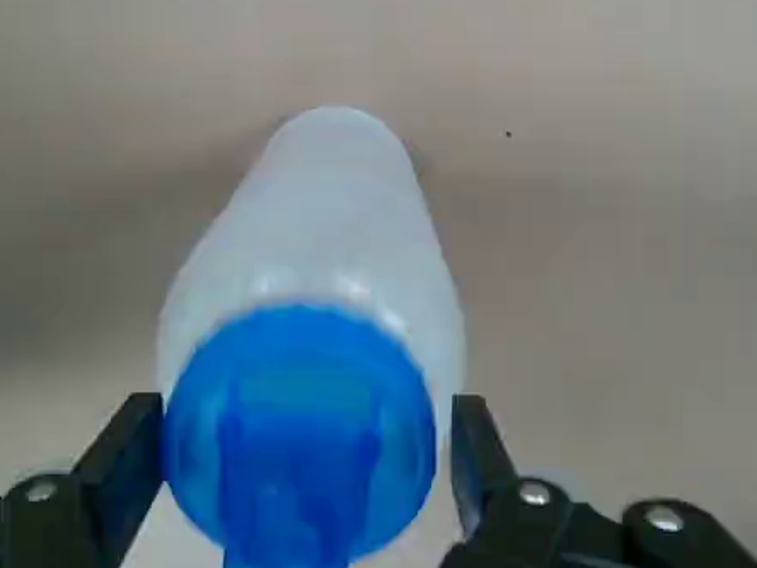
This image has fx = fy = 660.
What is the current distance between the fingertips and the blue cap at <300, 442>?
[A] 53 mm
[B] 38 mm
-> [B]
